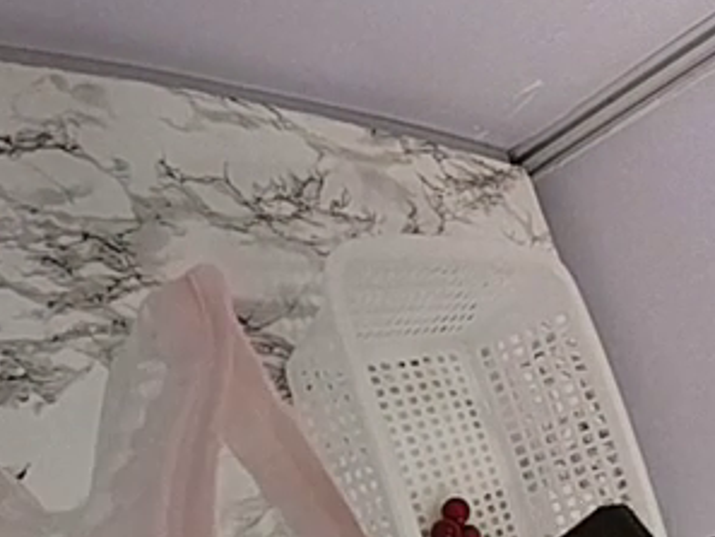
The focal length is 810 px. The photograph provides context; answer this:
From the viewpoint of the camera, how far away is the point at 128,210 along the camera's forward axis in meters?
0.511

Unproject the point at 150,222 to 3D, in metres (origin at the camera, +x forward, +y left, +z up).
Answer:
(0.519, 0.134, 0.031)

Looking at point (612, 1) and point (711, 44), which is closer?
point (612, 1)

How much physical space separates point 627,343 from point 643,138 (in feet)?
0.711

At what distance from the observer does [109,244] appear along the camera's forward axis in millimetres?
490

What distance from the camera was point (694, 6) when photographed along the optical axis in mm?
724

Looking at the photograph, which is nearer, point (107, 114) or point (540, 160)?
point (107, 114)

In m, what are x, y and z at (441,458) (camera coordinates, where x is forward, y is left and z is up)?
(0.590, -0.064, -0.140)

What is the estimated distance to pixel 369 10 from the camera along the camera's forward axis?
2.043ft

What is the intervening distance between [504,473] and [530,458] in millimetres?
25

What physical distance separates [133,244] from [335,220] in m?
0.187

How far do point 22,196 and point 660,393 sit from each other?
632 millimetres

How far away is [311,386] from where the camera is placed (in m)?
0.531

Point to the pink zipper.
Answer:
[191, 492]

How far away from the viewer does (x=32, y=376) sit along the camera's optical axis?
41.6 centimetres

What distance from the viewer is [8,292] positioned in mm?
429

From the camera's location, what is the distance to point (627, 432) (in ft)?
1.916

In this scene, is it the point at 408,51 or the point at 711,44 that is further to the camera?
the point at 711,44
